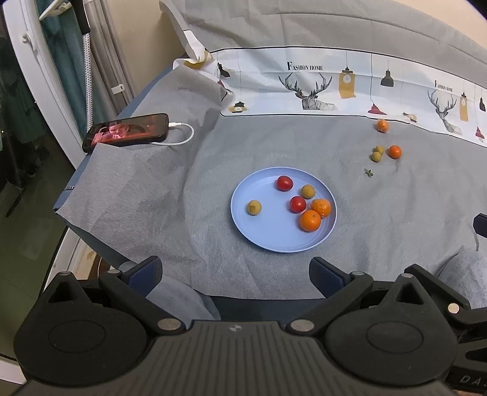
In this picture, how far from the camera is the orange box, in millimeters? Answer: This photo doesn't show any orange box.
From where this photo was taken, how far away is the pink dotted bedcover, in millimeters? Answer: I don't see any pink dotted bedcover in this image.
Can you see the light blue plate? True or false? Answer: true
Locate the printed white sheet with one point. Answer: 350,88
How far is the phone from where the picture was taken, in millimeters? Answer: About 354 millimeters from the camera.
